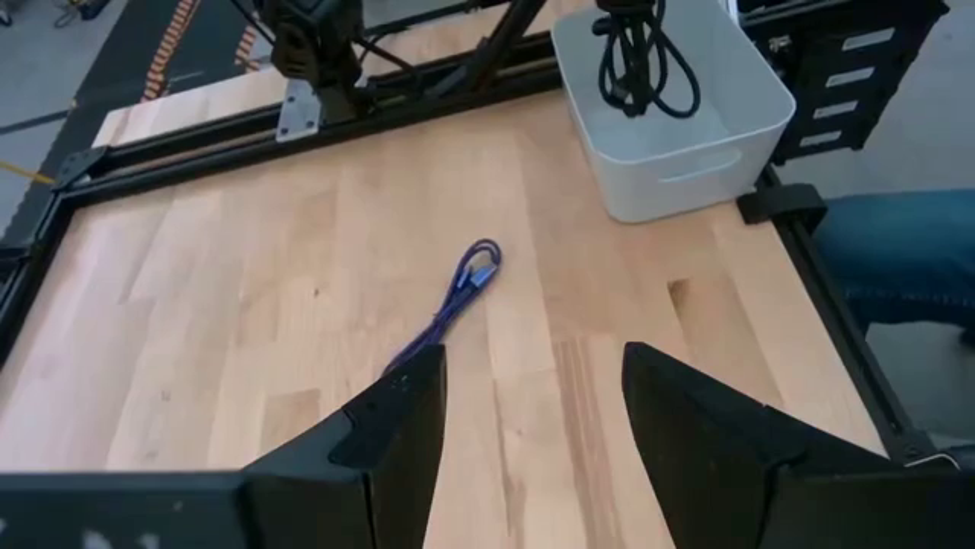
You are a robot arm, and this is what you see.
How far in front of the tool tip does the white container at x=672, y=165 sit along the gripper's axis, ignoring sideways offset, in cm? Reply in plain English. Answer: Depth-wise, along the approach, the white container at x=672, y=165 lies in front of the fingers by 25.8 cm.
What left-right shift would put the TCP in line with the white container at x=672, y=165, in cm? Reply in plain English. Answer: Centering the tool tip on the white container at x=672, y=165 calls for a sideways translation of 11.6 cm right.
